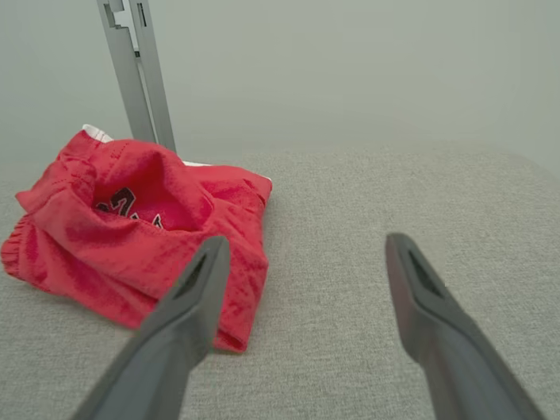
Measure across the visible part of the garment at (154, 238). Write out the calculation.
Actual span ≈ 14.5 cm
Edge pixels: (18, 200), (267, 270)
Span in the image = √((267 - 18)² + (270 - 200)²) = 259 px
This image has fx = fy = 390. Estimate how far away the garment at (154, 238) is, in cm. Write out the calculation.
Distance from the camera = focal length · actual span / span in the image = 390 · 14.5 / 259 = 21.8 cm
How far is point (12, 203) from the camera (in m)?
0.348
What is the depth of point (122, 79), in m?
0.688
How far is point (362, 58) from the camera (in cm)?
69.1
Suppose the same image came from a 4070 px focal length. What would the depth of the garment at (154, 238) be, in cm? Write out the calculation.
Distance from the camera = focal length · actual span / span in the image = 4070 · 14.5 / 259 = 227.9 cm
